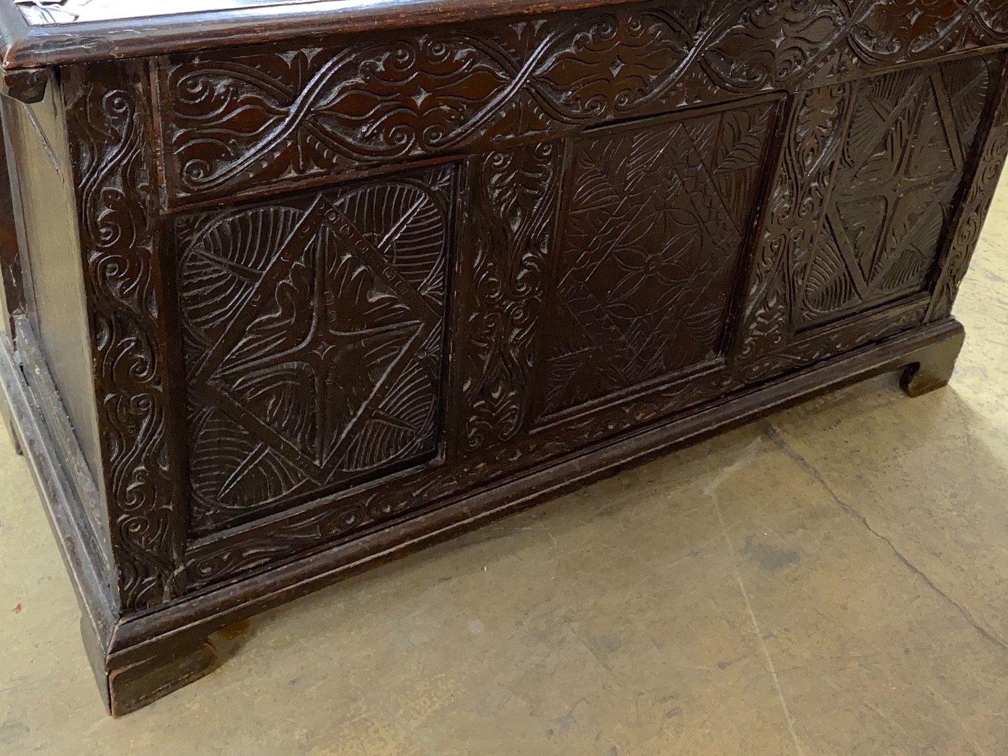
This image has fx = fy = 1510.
<question>Which of the carved geometric panel seen at (312, 342) or the point at (875, 166) is the shorter distance from the camera?</question>
<answer>The carved geometric panel seen at (312, 342).</answer>
<question>Of the two, the point at (738, 519) and the point at (218, 63), which one is farther back?</question>
<answer>The point at (738, 519).</answer>
<question>What's the camera's distance to the carved oak coffer in feet?</question>
<answer>Roughly 4.9 feet.</answer>
<question>Depth of the point at (491, 272) from the viewer in feet?</question>
<answer>Roughly 5.2 feet.</answer>
<question>What's the distance between the carved oak coffer seen at (454, 173) and the carved geometric panel seen at (312, 342) in feet?</question>
<answer>Roughly 0.7 feet.</answer>
